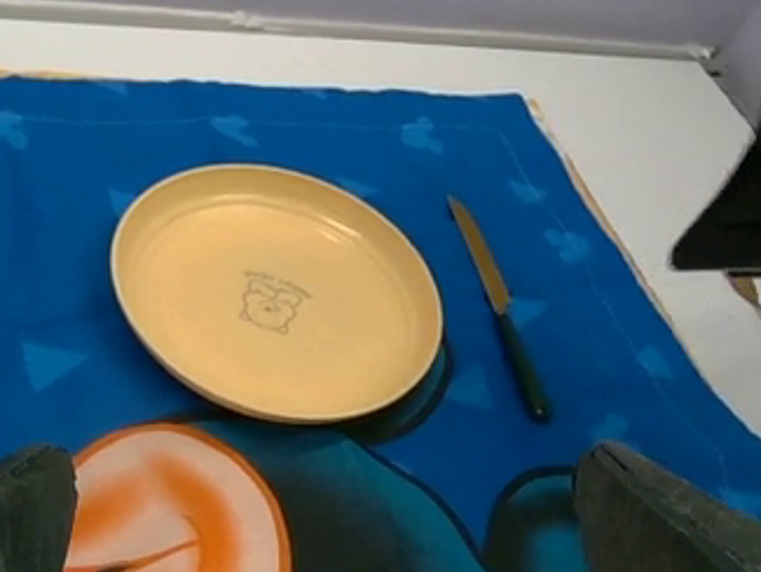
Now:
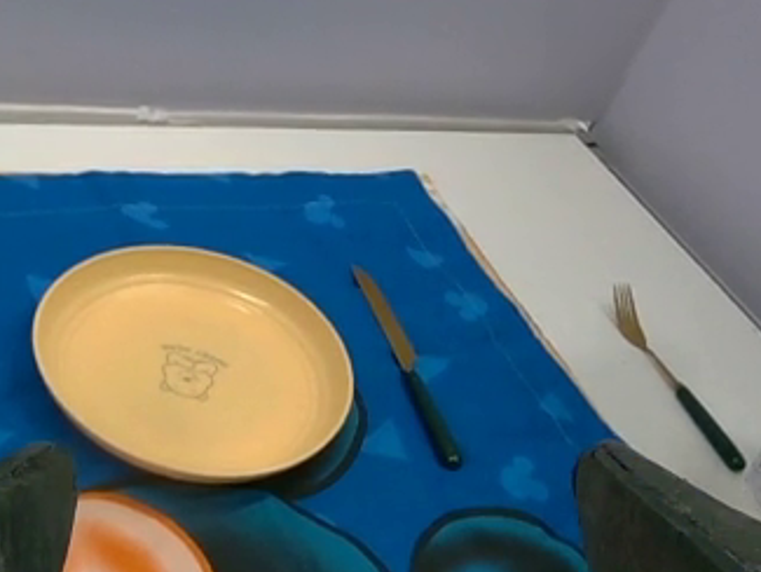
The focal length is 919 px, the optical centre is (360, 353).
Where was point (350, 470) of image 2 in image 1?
[432, 416]
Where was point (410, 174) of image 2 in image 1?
[517, 98]
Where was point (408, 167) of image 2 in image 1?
[515, 91]
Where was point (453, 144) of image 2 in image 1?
[564, 66]
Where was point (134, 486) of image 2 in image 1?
[207, 420]
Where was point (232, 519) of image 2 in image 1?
[306, 461]
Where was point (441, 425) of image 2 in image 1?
[531, 375]
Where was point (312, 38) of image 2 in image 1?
out of view
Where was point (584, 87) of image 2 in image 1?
[713, 10]
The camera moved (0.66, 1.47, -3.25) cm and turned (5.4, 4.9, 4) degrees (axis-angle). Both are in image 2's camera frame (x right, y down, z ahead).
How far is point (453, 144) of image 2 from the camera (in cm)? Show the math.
Same point in image 1: (564, 66)
Lens distortion: small
With the camera's turn undone = (564, 66) rotated by (-5.4, -4.9, -4) degrees = (462, 152)
Parallax in x = 462 − 453 = 9 px, too small to triangulate
Depth by eye ≈ 92.2 cm
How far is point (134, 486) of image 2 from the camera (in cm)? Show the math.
Same point in image 1: (207, 420)
Lens distortion: small
With the camera's turn undone = (207, 420) rotated by (-5.4, -4.9, -4) degrees = (131, 524)
Parallax in y = 524 − 486 = 38 px
Pixels from centre = 524 − 353 = 171 px
Depth = (focal length × move down − pixels from centre × move ahead) / parallax = (919 × 1.47 − 171 × (-3.25)) / 38 = (1350.93 − (-555.75)) / 38 = 1906.68 / 38 = 50.2 cm
